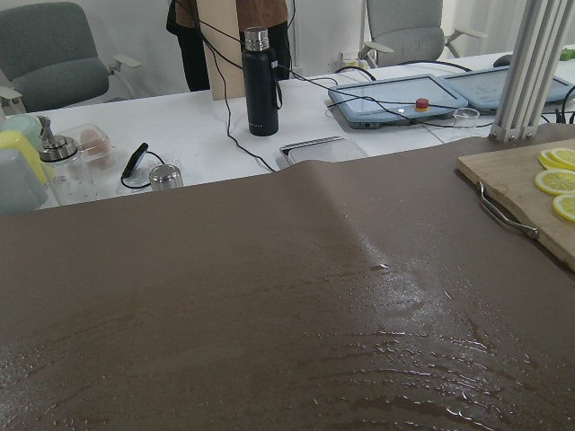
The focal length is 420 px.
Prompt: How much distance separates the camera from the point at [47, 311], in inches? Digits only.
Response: 17

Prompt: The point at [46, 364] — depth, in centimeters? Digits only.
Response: 38

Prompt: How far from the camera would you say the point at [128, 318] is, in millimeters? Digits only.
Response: 424

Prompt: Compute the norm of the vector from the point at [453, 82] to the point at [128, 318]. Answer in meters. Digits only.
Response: 1.03

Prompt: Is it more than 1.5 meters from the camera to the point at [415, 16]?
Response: yes

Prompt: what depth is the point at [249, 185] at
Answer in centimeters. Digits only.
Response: 61

